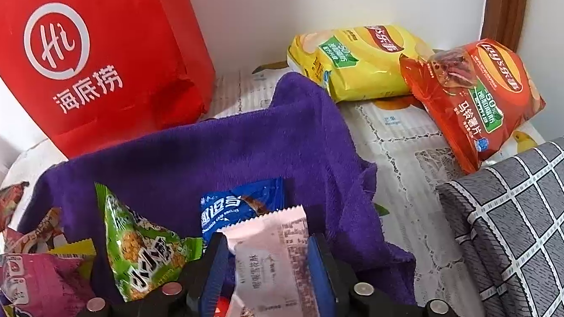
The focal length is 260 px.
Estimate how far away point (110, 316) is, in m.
0.06
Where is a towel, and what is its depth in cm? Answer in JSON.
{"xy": [221, 157], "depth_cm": 21.0}
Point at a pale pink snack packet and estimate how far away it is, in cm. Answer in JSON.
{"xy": [274, 287], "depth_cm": 11.5}
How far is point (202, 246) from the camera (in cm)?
15.9
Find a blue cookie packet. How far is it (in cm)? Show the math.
Position in the image: (238, 208)
Edges: (201, 221), (283, 182)
Size in the image = sqrt((283 - 201)^2 + (221 - 182)^2) = 91 px
Real size: about 6.3 cm
Depth = focal length * real size / size in the image = 260 * 6.3 / 91 = 18.0 cm
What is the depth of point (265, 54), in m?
0.32
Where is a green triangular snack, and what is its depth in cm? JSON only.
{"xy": [141, 249], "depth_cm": 13.3}
